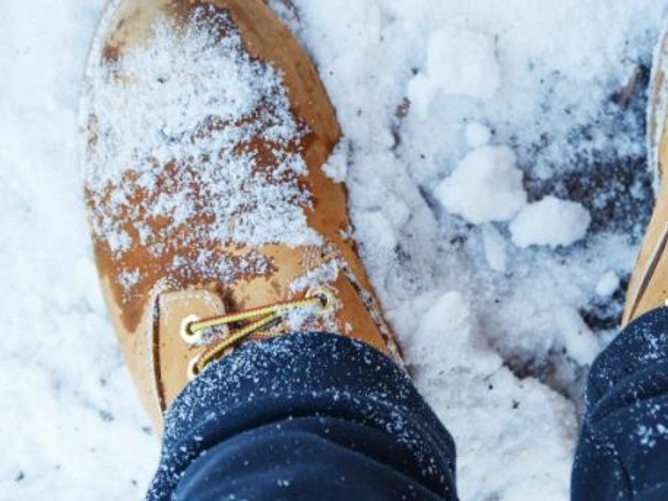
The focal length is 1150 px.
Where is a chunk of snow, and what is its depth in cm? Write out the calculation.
Position in the image: (455, 69)
Edges: (408, 101), (493, 44)
Apparent size = sqrt((493 - 408)^2 + (101 - 44)^2) = 102 px
Real size ≈ 4.2 cm
Distance = focal length * real size / apparent size = 1150 * 4.2 / 102 = 47.4 cm
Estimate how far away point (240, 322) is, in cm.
43.9
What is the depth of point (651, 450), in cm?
35.3
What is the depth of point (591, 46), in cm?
47.1
